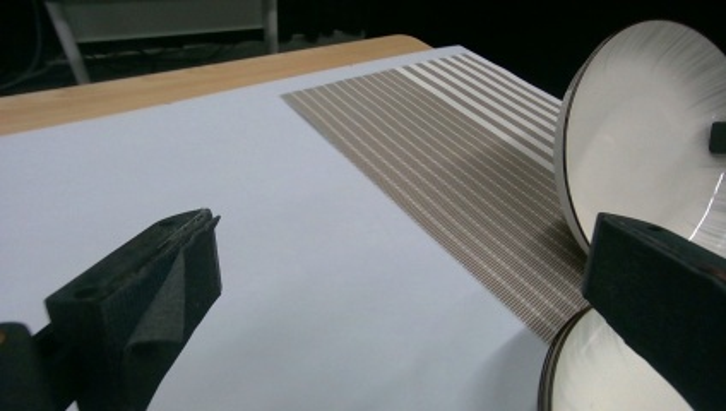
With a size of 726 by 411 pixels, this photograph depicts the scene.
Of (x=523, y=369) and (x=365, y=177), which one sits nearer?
(x=523, y=369)

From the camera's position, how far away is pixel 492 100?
16.00 inches

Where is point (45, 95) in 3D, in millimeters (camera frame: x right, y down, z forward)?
(-289, -101, 336)

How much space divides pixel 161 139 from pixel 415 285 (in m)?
0.219

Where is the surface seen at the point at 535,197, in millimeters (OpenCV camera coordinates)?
(139, -6, 296)

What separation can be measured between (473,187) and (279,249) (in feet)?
0.524

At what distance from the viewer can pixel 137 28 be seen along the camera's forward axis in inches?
51.66

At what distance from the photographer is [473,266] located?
239 mm

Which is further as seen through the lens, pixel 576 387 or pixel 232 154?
pixel 232 154

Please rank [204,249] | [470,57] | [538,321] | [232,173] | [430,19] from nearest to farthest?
[204,249] < [538,321] < [232,173] < [470,57] < [430,19]

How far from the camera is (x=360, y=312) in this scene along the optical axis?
8.04 inches

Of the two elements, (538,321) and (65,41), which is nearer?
(538,321)

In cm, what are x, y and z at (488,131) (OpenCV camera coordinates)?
(12.3, -7.2, 35.8)

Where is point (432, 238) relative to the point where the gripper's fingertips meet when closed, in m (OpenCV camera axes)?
(0.037, 0.016, 0.138)

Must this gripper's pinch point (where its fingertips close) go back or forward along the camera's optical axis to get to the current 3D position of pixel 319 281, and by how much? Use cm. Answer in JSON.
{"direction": "forward", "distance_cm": 10.2}

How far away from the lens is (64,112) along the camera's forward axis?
1.033ft

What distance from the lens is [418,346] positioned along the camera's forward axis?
0.195 m

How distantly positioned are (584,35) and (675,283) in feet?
2.711

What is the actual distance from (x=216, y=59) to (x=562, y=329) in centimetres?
172.7

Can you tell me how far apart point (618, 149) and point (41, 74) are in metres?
1.695

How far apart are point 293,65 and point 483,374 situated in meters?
0.380

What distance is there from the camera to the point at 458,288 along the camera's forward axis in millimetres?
225

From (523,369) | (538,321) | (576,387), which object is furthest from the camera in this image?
(538,321)

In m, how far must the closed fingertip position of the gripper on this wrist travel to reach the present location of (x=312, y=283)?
0.115

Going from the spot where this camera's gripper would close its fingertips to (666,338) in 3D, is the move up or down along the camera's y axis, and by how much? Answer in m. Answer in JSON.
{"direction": "down", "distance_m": 0.019}

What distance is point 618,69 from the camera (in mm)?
244

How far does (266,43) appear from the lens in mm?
1579
